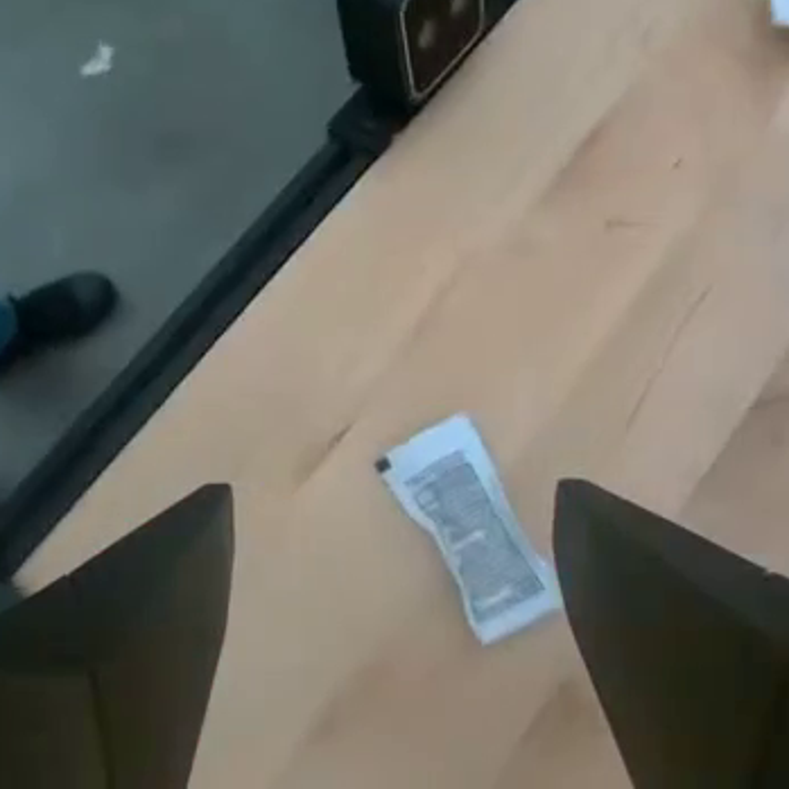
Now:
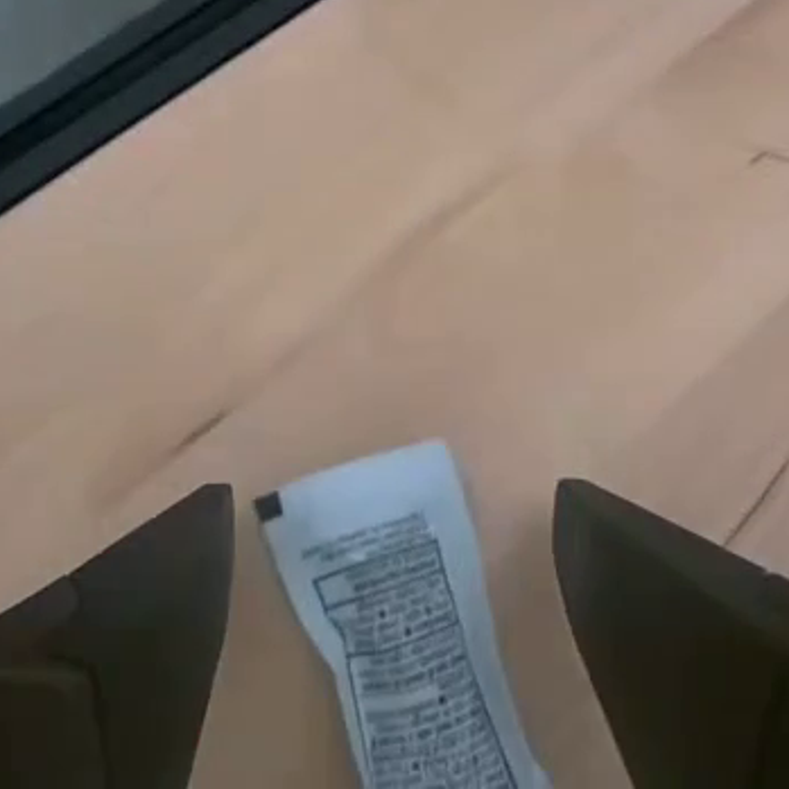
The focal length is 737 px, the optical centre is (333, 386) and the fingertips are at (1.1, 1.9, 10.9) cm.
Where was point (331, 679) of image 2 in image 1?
[432, 538]
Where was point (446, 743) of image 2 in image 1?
[493, 555]
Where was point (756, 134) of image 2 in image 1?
[607, 209]
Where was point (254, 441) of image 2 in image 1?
[368, 433]
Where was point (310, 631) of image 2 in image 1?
[416, 519]
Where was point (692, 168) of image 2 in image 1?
[573, 238]
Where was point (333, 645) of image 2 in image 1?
[429, 523]
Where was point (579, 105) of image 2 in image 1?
[504, 213]
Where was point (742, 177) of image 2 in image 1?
[600, 237]
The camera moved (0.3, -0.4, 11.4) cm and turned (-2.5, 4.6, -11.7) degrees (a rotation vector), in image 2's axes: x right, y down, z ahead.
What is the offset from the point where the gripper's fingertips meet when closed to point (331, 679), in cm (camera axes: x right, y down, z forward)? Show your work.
Match in image 1: (432, 538)
Lens distortion: small
With the camera's turn undone = (432, 538) rotated by (2.5, -4.6, 11.7) degrees = (343, 515)
Shift in y = 515 - 679 = -164 px
Pixels from centre = 515 - 386 = 129 px
Depth = (focal length × move down - pixels from centre × move ahead) / shift = (737 × (-0.4) - 129 × 11.4) / (-164) = (-294.8 - 1470.6) / (-164) = -1765.4 / (-164) = 10.8 cm
Right of the camera = (x - centre x) × depth / focal length = (331 - 333) × 10.8 / 737 = 0.0 cm
Down from the camera = (y - centre y) × depth / focal length = (679 - 386) × 10.8 / 737 = 4.3 cm
Offset = (right, down, depth) - fingertips = (0.0, 4.3, 10.8) - (1.1, 1.9, 10.9) = (-1.1, 2.4, -0.1) cm
Between the fingers? no
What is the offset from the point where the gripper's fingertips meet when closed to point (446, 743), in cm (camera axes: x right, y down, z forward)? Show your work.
Match in image 1: (493, 555)
Lens distortion: small
With the camera's turn undone = (493, 555) rotated by (2.5, -4.6, 11.7) degrees = (398, 542)
Shift in y = 542 - 743 = -201 px
Pixels from centre = 542 - 386 = 156 px
Depth = (focal length × move down - pixels from centre × move ahead) / shift = (737 × (-0.4) - 156 × 11.4) / (-201) = (-294.8 - 1778.4) / (-201) = -2073.2 / (-201) = 10.3 cm
Right of the camera = (x - centre x) × depth / focal length = (446 - 333) × 10.3 / 737 = 1.6 cm
Down from the camera = (y - centre y) × depth / focal length = (743 - 386) × 10.3 / 737 = 5.0 cm
Offset = (right, down, depth) - fingertips = (1.6, 5.0, 10.3) - (1.1, 1.9, 10.9) = (0.5, 3.1, -0.6) cm
Between the fingers? no
